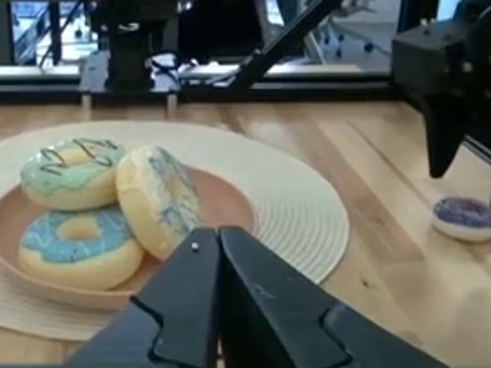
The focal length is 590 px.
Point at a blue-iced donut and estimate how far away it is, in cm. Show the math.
Location: (80, 251)
Endpoints: (20, 248), (140, 248)
Span in pixels = 140 - 20 = 120 px
True span ≈ 7.7 cm
Distance = focal length · true span / span in pixels = 590 · 7.7 / 120 = 37.9 cm
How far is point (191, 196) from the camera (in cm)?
39.9
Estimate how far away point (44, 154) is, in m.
0.43
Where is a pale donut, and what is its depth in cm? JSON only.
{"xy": [153, 178], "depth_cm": 37.3}
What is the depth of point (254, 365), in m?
0.08
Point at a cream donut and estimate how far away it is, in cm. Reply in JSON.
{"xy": [67, 173], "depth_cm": 40.5}
